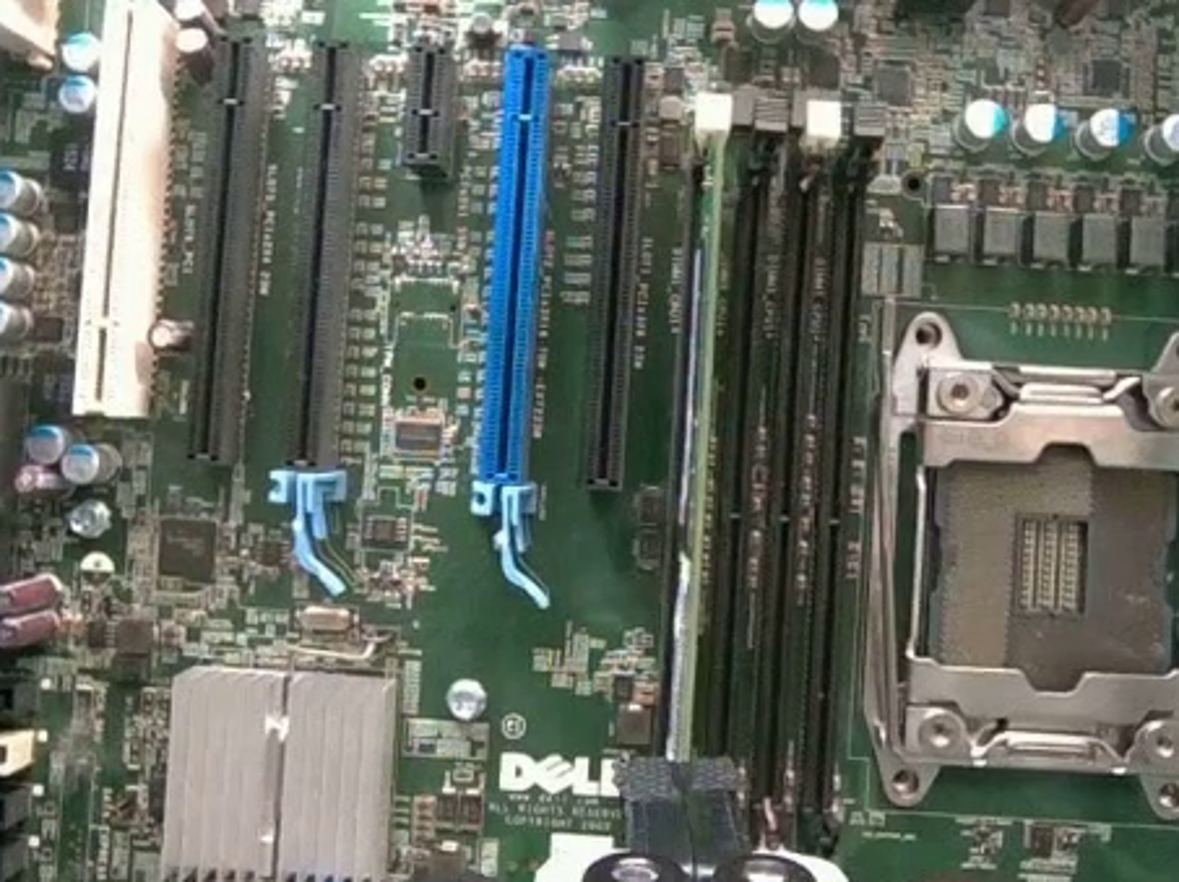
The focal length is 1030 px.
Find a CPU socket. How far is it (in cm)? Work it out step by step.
Pixel: (1055, 519)
Opposite edges: (1055, 768), (1075, 370)
Span in pixels = √((1075 − 1055)² + (768 − 370)²) = 399 px
True span ≈ 8.4 cm
Depth = focal length × true span ÷ span in pixels = 1030 × 8.4 ÷ 399 = 21.7 cm
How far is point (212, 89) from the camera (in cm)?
21.4
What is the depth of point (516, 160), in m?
0.213
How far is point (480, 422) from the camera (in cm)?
21.9
